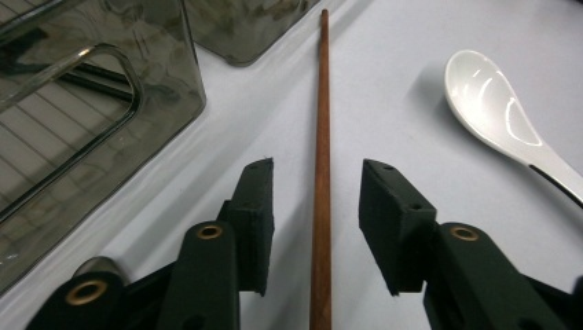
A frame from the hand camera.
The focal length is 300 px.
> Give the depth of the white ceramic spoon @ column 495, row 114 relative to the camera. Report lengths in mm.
154 millimetres
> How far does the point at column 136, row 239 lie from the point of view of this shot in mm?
122 millimetres
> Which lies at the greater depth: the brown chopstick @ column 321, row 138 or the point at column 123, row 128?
The brown chopstick @ column 321, row 138
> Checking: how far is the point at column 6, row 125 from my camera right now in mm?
140 millimetres
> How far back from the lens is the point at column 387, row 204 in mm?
78 millimetres
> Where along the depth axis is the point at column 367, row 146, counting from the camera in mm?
153 millimetres
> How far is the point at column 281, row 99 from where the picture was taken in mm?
162 millimetres
